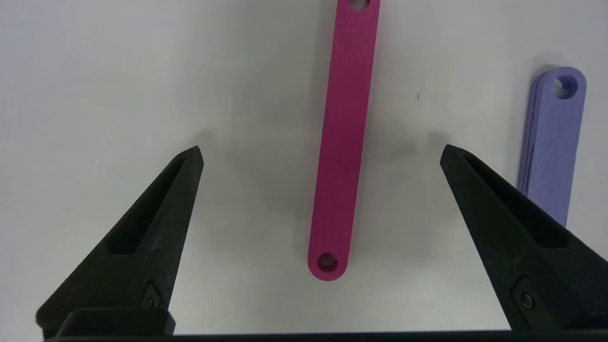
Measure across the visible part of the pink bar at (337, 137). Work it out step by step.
Actual size ≈ 1.7 cm
Endpoints: (322, 136), (362, 141)
Size in the image = √((362 - 322)² + (141 - 136)²) = 40 px
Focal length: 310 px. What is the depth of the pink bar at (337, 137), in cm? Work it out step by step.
Distance = focal length · actual size / size in the image = 310 · 1.7 / 40 = 13.2 cm
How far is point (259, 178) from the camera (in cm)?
14.3
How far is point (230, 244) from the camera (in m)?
0.145
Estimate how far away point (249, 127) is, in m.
0.142
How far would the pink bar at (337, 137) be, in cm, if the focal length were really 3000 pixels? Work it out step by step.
Distance = focal length · actual size / size in the image = 3000 · 1.7 / 40 = 127.5 cm
